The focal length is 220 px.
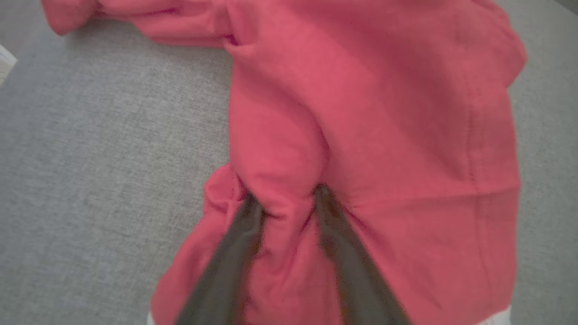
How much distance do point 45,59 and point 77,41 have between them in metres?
0.017

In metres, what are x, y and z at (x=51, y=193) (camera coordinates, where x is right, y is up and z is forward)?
(-0.097, -0.009, 0.085)

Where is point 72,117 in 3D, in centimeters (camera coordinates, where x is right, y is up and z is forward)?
(-9.6, 2.5, 9.3)

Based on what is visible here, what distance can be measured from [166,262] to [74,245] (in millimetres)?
37

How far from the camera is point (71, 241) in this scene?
8.5 cm

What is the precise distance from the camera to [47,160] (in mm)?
87

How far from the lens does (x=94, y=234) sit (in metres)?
0.087

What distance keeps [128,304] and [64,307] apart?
0.025m

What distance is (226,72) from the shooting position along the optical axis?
0.360 feet

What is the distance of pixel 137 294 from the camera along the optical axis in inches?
3.36

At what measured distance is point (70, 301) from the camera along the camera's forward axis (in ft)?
0.269

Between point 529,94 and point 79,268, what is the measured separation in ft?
0.859

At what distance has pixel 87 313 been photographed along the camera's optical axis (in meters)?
0.083

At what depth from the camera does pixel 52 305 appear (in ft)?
0.264

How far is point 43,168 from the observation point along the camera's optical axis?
0.284 feet

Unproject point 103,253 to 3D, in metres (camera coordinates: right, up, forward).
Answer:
(-0.075, -0.033, 0.087)
